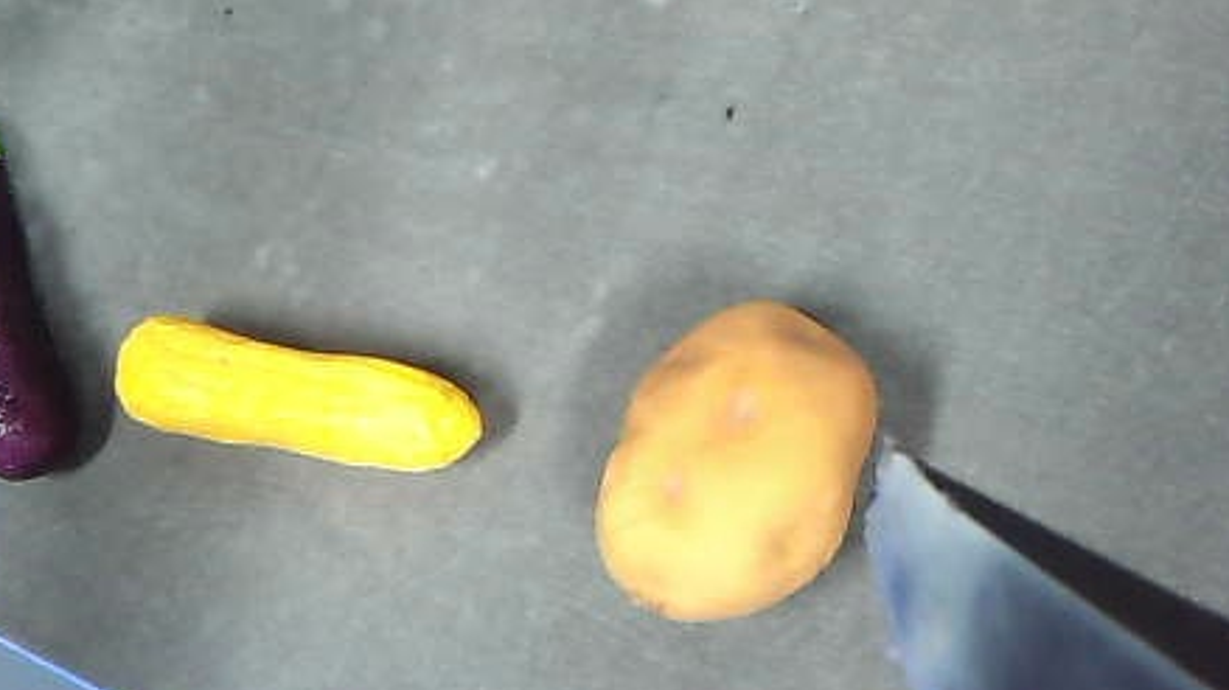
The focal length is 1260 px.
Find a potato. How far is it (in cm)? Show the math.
Location: (733, 469)
Endpoints: (681, 618), (796, 310)
Apparent size = sqrt((796 - 681)**2 + (618 - 310)**2) = 329 px
Physical size ~ 9.1 cm
Depth = focal length * physical size / apparent size = 1260 * 9.1 / 329 = 34.9 cm
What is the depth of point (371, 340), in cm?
44.6
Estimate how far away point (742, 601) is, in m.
0.33
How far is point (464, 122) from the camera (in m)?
0.47
